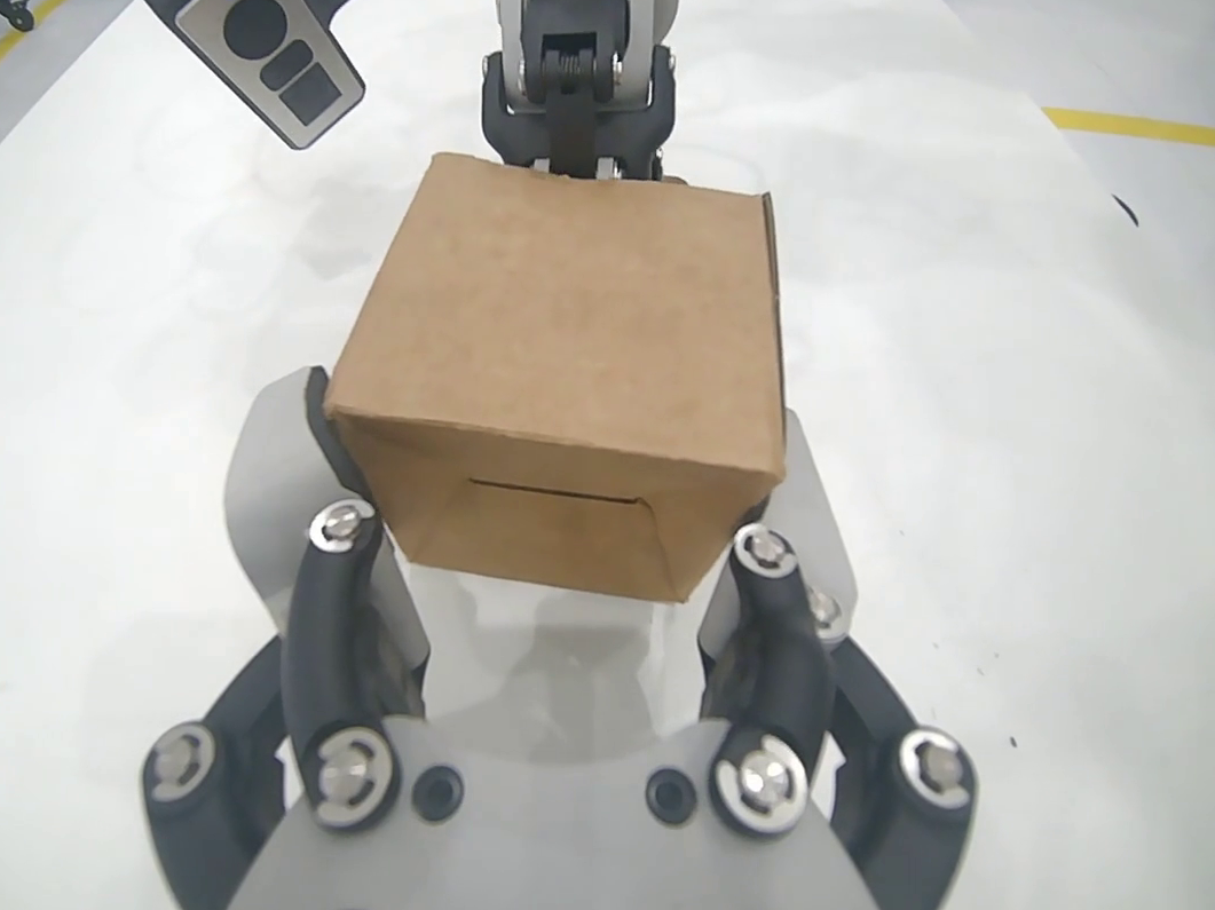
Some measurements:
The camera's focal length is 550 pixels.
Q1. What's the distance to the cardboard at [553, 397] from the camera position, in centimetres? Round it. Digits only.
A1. 9

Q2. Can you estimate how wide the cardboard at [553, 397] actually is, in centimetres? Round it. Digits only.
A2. 8

